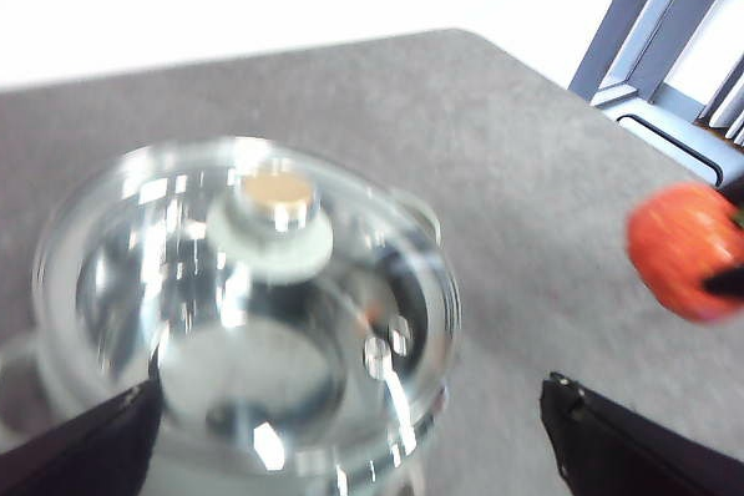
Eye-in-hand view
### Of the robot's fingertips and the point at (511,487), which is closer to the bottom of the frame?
The point at (511,487).

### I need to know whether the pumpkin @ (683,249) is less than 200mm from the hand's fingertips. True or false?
False.

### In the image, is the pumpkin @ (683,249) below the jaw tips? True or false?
False.

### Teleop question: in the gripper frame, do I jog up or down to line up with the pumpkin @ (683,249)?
Down.

